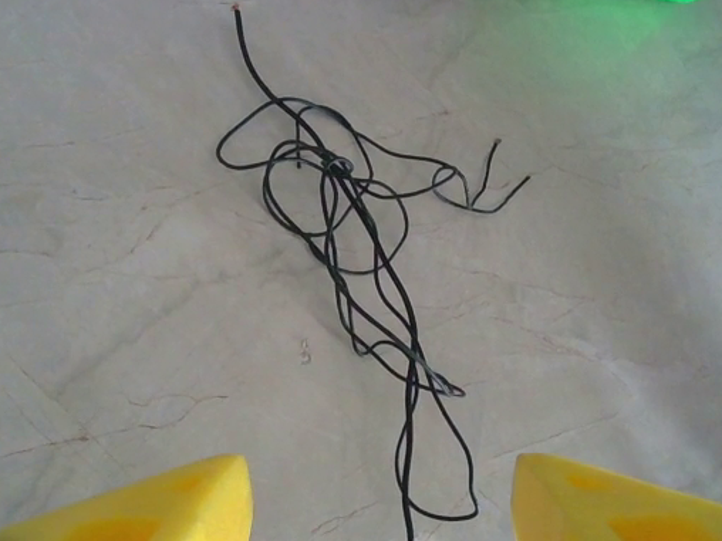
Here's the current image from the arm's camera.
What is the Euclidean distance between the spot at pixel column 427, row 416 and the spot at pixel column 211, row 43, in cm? 19.8 centimetres
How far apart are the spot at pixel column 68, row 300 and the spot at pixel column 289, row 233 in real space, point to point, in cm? 9.1 centimetres
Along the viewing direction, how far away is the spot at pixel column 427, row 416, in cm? 26.2 centimetres
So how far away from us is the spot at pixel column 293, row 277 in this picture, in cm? 24.7 centimetres
